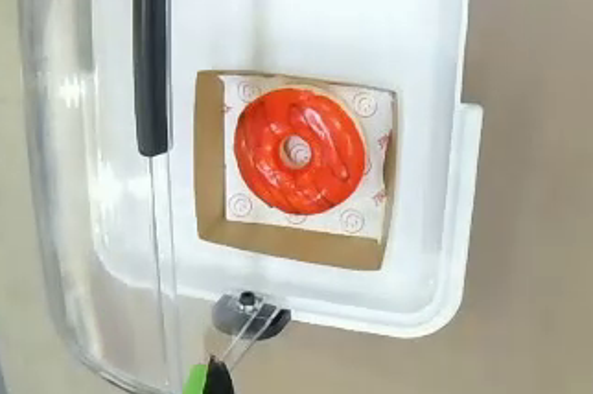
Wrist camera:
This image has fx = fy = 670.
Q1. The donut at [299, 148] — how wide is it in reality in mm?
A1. 92 mm

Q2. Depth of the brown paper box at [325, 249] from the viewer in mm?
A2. 483 mm

